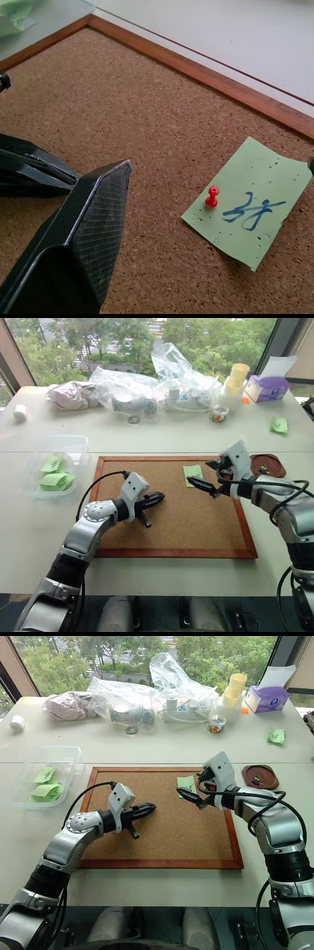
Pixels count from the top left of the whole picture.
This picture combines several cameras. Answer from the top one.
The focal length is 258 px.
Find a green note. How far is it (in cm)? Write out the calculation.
Pixel: (252, 201)
Endpoints: (215, 176), (284, 219)
Size in pixels = √((284 - 215)² + (219 - 176)²) = 81 px
True size ≈ 4.8 cm
Distance from the camera = focal length · true size / size in pixels = 258 · 4.8 / 81 = 15.3 cm
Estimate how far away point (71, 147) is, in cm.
19.3
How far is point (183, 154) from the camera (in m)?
0.18
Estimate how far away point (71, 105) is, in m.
0.22
